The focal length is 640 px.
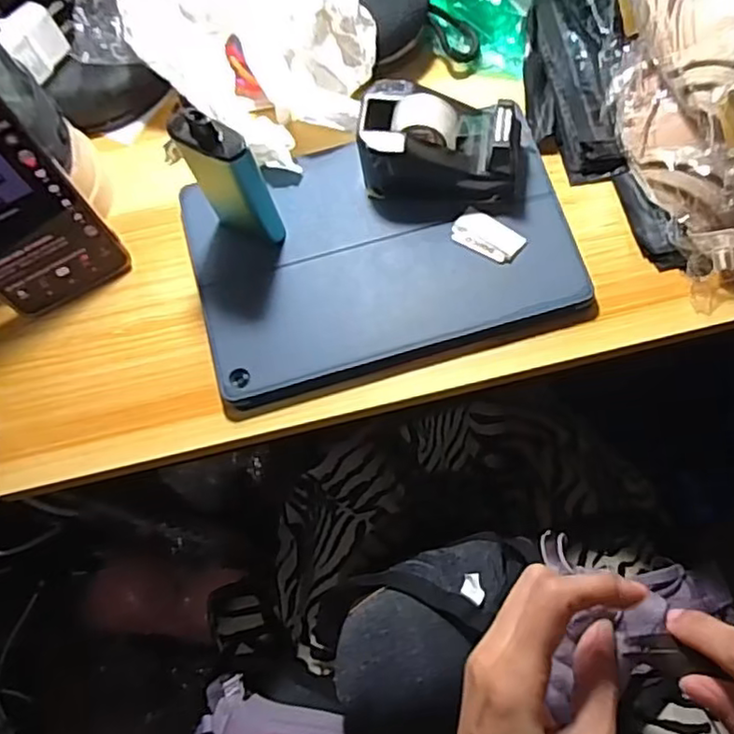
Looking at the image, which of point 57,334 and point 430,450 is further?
point 430,450

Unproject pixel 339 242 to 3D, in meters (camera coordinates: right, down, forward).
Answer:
(-0.015, -0.079, 0.433)

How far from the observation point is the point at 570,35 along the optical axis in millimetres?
463

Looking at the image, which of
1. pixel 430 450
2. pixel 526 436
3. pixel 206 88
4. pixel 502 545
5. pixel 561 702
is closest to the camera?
pixel 561 702

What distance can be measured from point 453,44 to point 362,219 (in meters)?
0.159

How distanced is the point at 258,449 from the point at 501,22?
0.411m

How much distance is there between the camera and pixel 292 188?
1.477 feet

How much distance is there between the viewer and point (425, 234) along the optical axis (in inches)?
16.73

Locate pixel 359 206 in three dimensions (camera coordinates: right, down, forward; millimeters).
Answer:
(-1, -104, 440)

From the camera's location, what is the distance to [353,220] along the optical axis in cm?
43.8

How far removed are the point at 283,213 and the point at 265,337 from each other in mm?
87

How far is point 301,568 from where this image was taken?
0.568 metres

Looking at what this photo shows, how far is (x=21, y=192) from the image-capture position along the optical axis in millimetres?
392

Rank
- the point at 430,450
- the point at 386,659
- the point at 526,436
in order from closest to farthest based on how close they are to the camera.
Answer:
the point at 386,659
the point at 526,436
the point at 430,450

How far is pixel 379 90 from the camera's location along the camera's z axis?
16.35 inches

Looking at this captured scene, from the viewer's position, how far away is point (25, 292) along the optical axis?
0.434 meters

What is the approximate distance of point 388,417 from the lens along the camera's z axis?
2.304 ft

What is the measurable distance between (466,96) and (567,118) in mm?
78

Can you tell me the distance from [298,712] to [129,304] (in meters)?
0.298

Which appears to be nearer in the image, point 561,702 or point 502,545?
point 561,702

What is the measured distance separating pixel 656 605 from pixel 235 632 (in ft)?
1.354

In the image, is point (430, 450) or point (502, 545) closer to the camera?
point (502, 545)

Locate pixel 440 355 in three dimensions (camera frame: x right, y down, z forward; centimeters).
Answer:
(5.0, -0.6, 41.3)
